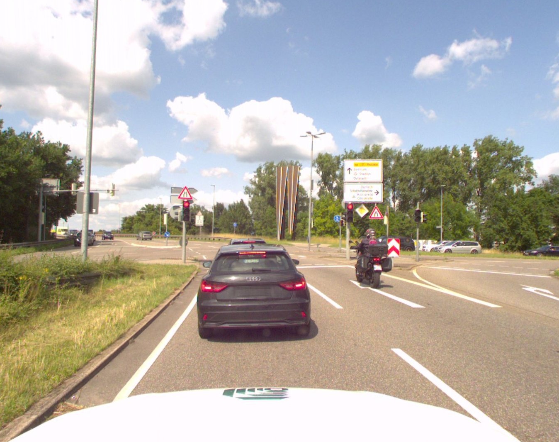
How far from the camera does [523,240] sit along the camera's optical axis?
78.6m

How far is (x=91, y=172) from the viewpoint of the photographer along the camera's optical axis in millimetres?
10782

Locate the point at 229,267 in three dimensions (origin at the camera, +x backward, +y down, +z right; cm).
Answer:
(-614, 72, -78)

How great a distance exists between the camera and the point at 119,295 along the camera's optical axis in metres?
8.98

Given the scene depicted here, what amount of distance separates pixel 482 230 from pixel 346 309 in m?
83.4

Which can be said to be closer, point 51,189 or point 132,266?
point 132,266

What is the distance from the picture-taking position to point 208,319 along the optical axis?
5.65 meters

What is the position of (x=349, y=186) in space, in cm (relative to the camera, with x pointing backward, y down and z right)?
(-2400, -194, 401)

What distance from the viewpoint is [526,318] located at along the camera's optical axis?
7712 millimetres

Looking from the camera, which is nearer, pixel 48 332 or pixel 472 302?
pixel 48 332

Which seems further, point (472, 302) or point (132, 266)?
point (132, 266)

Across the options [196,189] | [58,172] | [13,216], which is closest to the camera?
[196,189]

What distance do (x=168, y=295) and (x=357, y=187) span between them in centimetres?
1647

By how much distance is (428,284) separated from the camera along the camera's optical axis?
40.8 feet

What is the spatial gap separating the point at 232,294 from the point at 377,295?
555 cm

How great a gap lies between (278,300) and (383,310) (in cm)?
331

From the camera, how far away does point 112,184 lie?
3807 cm

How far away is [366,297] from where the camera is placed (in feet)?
32.1

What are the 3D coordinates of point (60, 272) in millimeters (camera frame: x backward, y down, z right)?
(-8403, 1098, -4809)

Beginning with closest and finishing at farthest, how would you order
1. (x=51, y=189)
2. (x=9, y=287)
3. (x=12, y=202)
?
(x=9, y=287), (x=12, y=202), (x=51, y=189)

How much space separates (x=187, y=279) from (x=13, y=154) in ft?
85.9

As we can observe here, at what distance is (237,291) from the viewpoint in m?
5.94

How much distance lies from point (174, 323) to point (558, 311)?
302 inches
